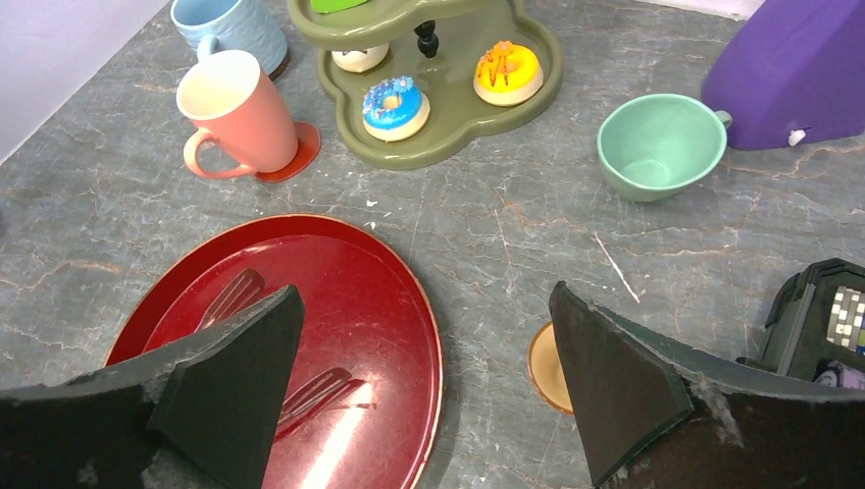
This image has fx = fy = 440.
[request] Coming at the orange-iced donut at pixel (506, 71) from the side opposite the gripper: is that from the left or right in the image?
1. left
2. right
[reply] 2
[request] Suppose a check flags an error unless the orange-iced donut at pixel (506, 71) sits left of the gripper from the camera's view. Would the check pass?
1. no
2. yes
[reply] 1
